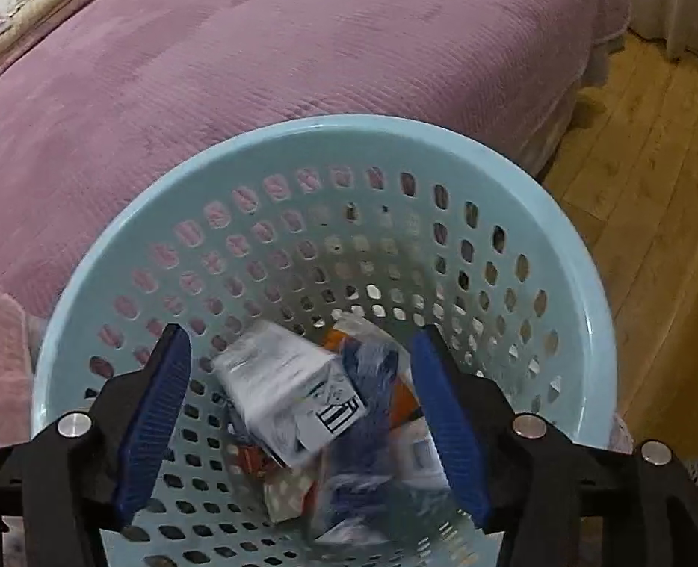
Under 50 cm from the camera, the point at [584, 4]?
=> No
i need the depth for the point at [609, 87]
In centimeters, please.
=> Close to 106.5 cm.
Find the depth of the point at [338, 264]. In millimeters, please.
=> The depth is 330 mm.
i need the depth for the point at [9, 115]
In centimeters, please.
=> Its depth is about 81.0 cm.
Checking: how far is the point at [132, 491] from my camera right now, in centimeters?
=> Around 7.5 cm.
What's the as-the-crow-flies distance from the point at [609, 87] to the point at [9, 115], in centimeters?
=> ~157.5 cm
